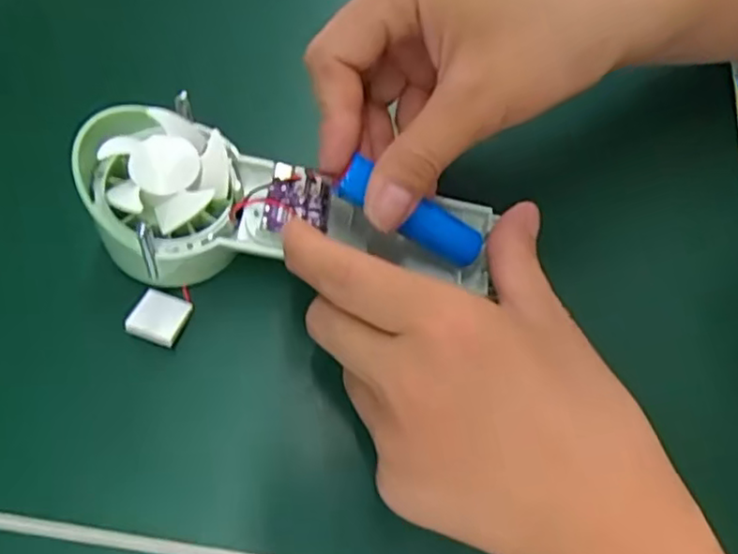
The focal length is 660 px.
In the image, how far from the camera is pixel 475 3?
8.93 inches

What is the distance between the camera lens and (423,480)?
0.684ft

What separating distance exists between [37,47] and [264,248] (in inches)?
13.96

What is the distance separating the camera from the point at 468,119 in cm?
23.0

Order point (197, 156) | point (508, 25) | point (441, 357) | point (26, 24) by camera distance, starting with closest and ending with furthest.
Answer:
1. point (441, 357)
2. point (508, 25)
3. point (197, 156)
4. point (26, 24)

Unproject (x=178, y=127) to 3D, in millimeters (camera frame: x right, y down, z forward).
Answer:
(-75, -59, 257)

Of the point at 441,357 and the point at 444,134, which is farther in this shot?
the point at 444,134

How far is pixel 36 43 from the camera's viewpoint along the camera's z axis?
1.613 ft

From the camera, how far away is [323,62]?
0.233 metres

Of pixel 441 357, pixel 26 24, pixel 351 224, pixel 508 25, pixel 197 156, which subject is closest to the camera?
pixel 441 357

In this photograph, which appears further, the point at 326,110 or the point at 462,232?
the point at 462,232

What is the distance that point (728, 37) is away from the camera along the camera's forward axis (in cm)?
28.2

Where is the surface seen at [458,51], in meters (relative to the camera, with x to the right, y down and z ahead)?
(0.031, -0.078, 0.227)

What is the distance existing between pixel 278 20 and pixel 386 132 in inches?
14.36

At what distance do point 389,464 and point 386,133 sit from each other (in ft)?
0.444

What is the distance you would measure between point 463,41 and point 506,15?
0.058ft

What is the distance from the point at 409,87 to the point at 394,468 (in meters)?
0.159

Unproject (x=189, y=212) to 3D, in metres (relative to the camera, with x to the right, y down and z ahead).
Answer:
(-0.067, -0.024, 0.243)

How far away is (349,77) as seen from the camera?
23.5 cm

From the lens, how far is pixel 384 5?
0.227 meters

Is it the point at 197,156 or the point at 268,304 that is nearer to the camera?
the point at 197,156

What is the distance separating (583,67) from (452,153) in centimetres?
5.4

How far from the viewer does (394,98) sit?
281 mm
